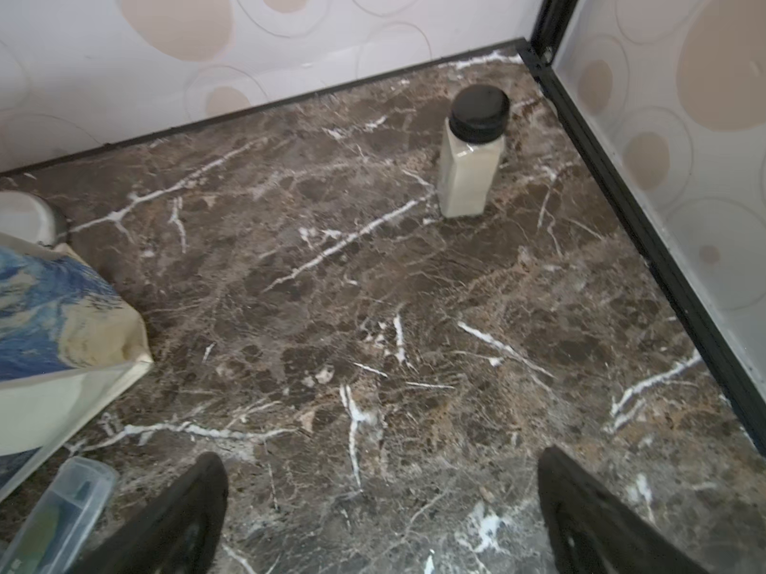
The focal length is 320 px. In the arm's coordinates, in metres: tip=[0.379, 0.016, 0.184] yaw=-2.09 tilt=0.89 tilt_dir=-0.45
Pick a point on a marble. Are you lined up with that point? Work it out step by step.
Marble: pixel (383, 347)
Where the gripper would land if lowered vertically: (399, 451)
Gap right in the picture ≈ -0.012 m
Gap up in the picture ≈ 0.076 m
Picture right, in the arm's axes = (cos(yaw), sin(yaw)) = (cos(-2.09), sin(-2.09)) = (-0.496, -0.868)
Picture up, in the arm's axes = (-sin(yaw), cos(yaw)) = (0.868, -0.496)
Move = gap right × picture right + gap up × picture up = -0.012 × (-0.496, -0.868) + 0.076 × (0.868, -0.496) = (0.072, -0.027) m
Target = tip + move = (0.379, 0.016) + (0.072, -0.027) = (0.451, -0.011) m
Length of the move = √(0.072² + (-0.027)²) = 0.077 m
Lined up (within 0.02 m)? 0.077 ≥ 0.02, so no
